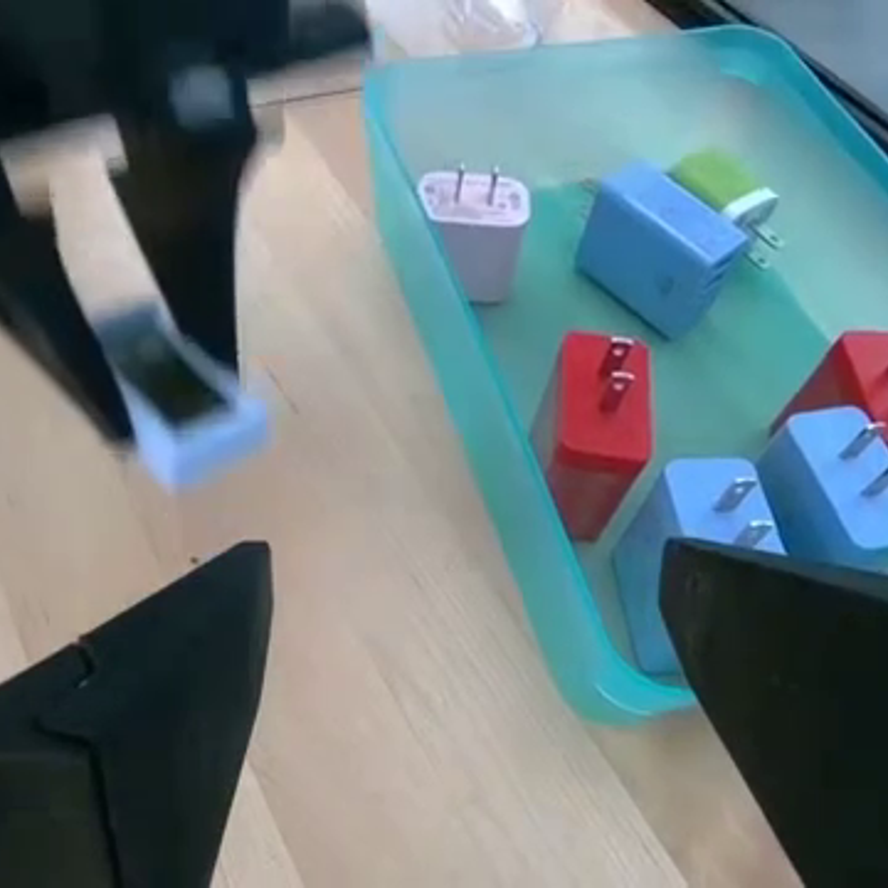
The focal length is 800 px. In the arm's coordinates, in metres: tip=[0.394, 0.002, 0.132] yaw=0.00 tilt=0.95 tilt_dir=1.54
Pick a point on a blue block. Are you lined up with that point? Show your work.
Blue block: at (659, 242)
Spot straight below the gripper: (420, 792)
Gap right in the image: about 0.091 m
Gap up in the image: about 0.188 m
Image right, in the arm's axes = (cos(yaw), sin(yaw)) = (cos(0.00), sin(0.00)) = (1.000, 0.000)
Image up, in the arm's axes = (-sin(yaw), cos(yaw)) = (0.000, 1.000)
Move = gap right * image right + gap up * image up = 0.091 * (1.000, 0.000) + 0.188 * (0.000, 1.000) = (0.091, 0.188) m
Goal = tip + move = (0.394, 0.002) + (0.091, 0.188) = (0.485, 0.190) m
Distance to move = sqrt(0.091^2 + 0.188^2) = 0.209 m
Lined up (within 0.02 m)? 0.209 >= 0.02, so no
